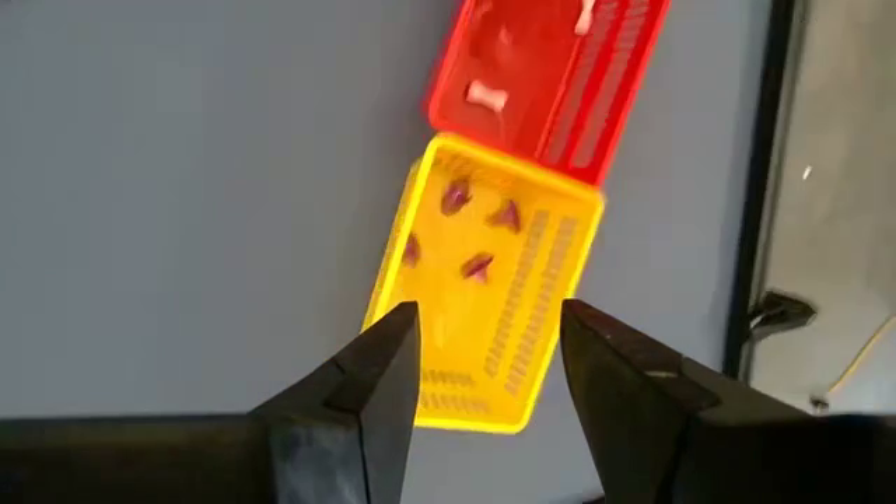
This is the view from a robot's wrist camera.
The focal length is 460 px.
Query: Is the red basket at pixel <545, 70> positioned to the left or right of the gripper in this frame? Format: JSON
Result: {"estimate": "right"}
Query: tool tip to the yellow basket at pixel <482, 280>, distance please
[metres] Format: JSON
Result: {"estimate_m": 0.199}
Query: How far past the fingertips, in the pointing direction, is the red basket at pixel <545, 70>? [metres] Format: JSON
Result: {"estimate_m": 0.224}
